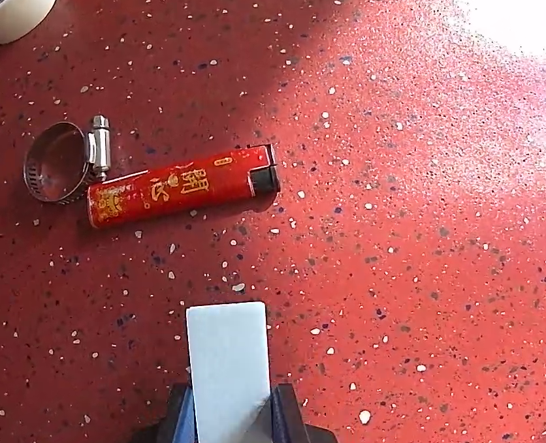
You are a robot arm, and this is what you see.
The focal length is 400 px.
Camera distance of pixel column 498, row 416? Around 6.6 inches.
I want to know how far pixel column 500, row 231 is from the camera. About 7.3 inches from the camera.
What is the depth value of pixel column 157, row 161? The depth is 7.8 inches.
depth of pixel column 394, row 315 7.1 inches, roughly.
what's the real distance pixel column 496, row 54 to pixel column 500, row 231 I get 4.4 inches.
